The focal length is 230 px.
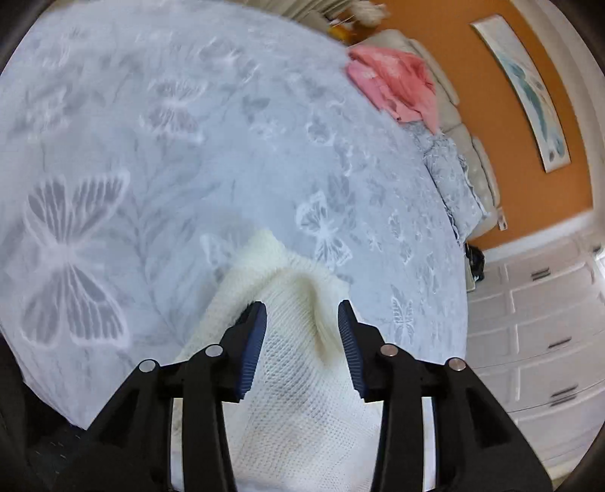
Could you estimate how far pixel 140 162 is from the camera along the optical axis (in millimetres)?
171

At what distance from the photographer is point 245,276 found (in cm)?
18.6

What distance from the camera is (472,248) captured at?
192.5 centimetres

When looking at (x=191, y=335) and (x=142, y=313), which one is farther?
(x=191, y=335)

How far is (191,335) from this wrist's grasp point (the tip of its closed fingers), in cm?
10.6

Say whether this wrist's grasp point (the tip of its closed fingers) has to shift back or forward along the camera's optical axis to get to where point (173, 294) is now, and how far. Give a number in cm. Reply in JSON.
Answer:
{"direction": "forward", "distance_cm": 3.9}

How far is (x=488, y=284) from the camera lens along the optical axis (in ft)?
5.70

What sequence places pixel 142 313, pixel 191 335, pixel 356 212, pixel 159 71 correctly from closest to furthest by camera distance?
pixel 142 313, pixel 191 335, pixel 159 71, pixel 356 212

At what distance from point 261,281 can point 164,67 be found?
0.31 m

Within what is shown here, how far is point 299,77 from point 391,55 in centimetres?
115.7

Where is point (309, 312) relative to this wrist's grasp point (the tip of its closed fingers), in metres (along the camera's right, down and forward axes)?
(0.007, 0.019, 0.053)

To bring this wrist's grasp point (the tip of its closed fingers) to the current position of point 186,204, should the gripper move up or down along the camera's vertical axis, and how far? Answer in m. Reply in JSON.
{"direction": "up", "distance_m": 0.074}

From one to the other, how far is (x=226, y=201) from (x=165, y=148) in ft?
0.29

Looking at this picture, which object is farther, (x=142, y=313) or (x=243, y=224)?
(x=243, y=224)

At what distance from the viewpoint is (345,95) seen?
2.017 feet

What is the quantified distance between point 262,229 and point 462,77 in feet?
6.76

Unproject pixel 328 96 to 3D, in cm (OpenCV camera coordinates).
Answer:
(7.1, -38.6, 51.0)

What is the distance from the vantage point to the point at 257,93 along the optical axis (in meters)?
0.32

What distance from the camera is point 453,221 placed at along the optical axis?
1284 millimetres

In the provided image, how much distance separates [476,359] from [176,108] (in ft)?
6.91

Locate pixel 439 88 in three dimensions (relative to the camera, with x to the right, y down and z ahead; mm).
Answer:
(1031, -1165, 1201)

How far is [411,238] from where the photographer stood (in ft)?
1.95

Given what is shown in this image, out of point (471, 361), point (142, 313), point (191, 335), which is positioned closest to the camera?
point (142, 313)

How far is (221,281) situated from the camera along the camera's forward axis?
204 mm

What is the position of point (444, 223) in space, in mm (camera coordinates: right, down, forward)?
(794, -126, 1106)

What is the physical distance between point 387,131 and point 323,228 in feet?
2.38

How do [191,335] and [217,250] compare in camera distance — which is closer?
[191,335]
